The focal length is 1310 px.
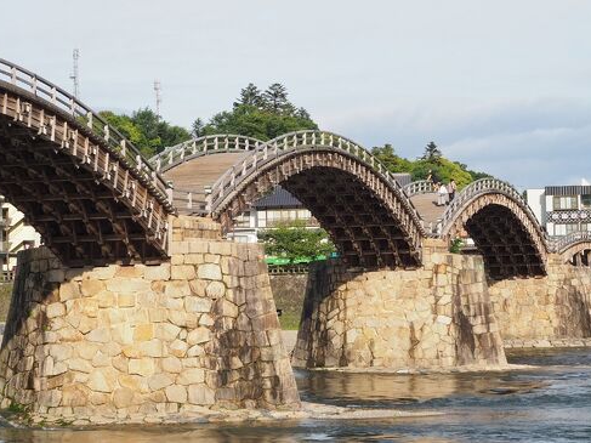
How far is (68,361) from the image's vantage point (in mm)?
42944

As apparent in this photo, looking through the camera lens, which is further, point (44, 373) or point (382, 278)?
point (382, 278)

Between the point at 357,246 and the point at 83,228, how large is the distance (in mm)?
26058

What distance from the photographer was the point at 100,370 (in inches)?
1677

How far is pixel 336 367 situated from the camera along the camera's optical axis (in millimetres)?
66615

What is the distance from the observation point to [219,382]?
42.5m

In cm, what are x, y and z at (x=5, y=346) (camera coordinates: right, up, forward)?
(-1024, -441, 4643)

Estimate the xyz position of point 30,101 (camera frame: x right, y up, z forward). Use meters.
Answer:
(-7.58, 3.44, 37.70)

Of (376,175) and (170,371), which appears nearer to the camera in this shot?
(170,371)

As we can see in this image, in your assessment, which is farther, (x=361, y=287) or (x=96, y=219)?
(x=361, y=287)

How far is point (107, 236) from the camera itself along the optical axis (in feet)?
146

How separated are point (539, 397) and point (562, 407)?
3.73m

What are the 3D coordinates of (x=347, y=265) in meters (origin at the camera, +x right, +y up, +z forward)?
(2.74, -2.29, 68.99)

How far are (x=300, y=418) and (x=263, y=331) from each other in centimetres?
311

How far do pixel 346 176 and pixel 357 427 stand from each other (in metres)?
22.3

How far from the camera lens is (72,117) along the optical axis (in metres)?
39.7

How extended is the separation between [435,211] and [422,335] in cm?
1527

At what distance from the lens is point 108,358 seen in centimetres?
4263

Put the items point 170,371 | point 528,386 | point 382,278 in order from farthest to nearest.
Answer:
point 382,278 → point 528,386 → point 170,371

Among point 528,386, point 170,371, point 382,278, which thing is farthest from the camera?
point 382,278

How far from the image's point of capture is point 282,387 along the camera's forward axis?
4425cm

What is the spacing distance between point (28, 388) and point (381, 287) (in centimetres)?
2746

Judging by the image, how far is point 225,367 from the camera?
42731 mm
